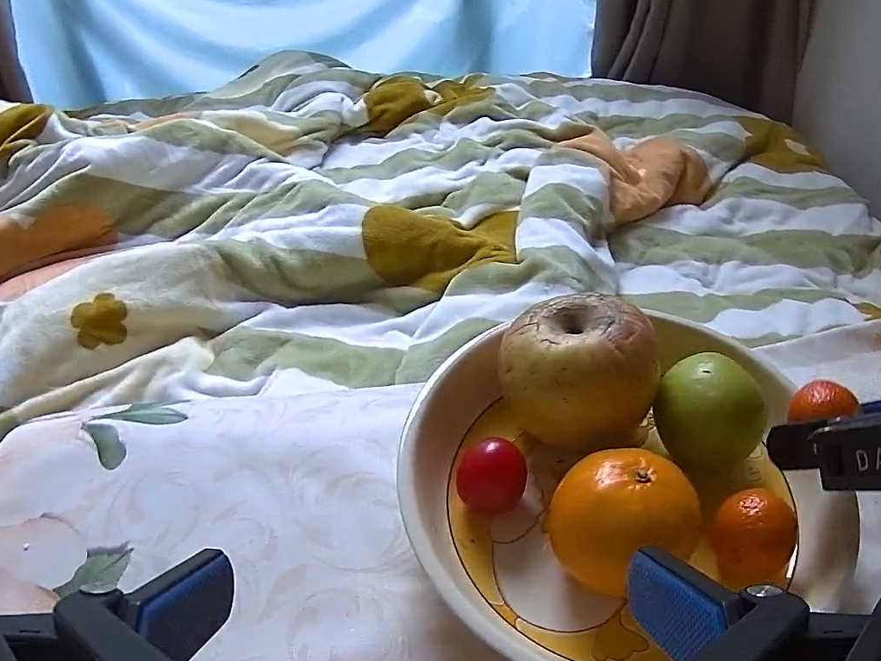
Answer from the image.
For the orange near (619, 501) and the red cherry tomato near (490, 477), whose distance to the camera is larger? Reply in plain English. Of the pair the orange near (619, 501) and the red cherry tomato near (490, 477), the one farther out is the red cherry tomato.
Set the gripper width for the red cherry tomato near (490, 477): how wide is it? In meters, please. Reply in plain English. Width-wise, the red cherry tomato near (490, 477) comes in at 0.028 m.
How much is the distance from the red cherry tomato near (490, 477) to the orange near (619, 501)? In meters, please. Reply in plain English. Going straight from the red cherry tomato near (490, 477) to the orange near (619, 501) covers 0.054 m.
